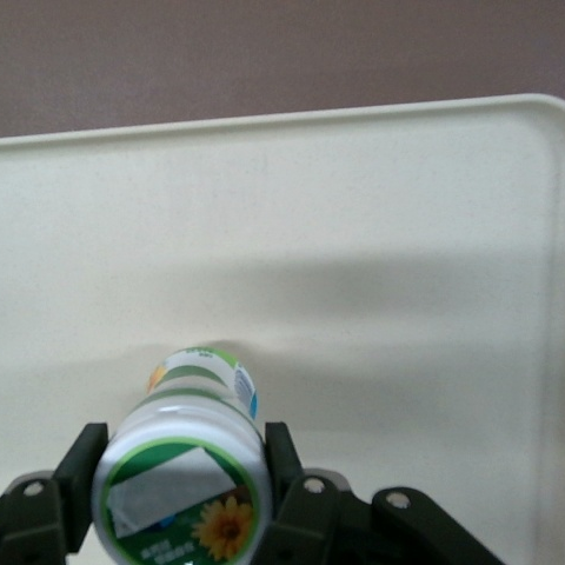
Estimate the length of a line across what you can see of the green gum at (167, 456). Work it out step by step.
Actual size ≈ 4.5 cm
Endpoints: (102, 456), (264, 456)
Size in the image = 264 − 102 = 162 px
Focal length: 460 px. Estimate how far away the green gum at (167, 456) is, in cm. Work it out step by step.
Depth = focal length × actual size / size in the image = 460 × 4.5 / 162 = 12.8 cm
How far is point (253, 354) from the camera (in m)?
0.24
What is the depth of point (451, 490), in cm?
24.4
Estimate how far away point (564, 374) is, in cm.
22.9
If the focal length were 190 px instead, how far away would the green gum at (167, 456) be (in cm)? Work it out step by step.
Depth = focal length × actual size / size in the image = 190 × 4.5 / 162 = 5.3 cm
